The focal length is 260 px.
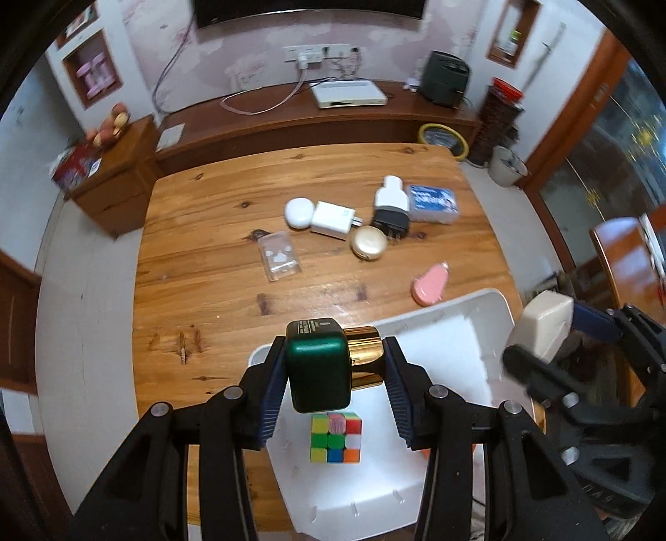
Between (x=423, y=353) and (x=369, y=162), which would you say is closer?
(x=423, y=353)

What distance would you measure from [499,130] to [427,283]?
1422mm

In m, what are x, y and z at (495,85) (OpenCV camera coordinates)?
(0.879, -1.049, 0.881)

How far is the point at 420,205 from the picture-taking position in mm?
377

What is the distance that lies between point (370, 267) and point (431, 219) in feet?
0.457

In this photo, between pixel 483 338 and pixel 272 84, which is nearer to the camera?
pixel 483 338

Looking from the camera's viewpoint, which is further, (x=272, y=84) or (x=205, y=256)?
(x=272, y=84)

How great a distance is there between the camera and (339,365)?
95 mm

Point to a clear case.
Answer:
[278,256]

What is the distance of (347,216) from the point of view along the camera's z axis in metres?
0.367

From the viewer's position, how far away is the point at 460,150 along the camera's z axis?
3.439ft

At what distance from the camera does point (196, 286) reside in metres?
0.342

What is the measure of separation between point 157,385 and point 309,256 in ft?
0.988

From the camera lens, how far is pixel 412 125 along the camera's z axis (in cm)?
106.6

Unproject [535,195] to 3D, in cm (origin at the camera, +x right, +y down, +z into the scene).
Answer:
(136.3, -56.3, 127.2)

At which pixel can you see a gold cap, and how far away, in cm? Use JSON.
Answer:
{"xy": [366, 357], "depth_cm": 10.0}

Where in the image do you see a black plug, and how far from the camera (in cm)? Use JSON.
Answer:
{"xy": [391, 221], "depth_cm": 37.4}

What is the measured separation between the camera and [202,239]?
0.371 meters

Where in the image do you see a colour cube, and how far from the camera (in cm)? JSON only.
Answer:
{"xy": [336, 437], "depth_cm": 23.3}

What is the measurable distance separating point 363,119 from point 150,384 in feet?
3.959

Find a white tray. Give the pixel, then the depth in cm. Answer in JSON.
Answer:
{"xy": [491, 300], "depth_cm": 28.6}

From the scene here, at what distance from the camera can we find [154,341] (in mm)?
305

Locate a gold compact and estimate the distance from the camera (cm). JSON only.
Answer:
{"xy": [369, 244], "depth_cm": 36.4}
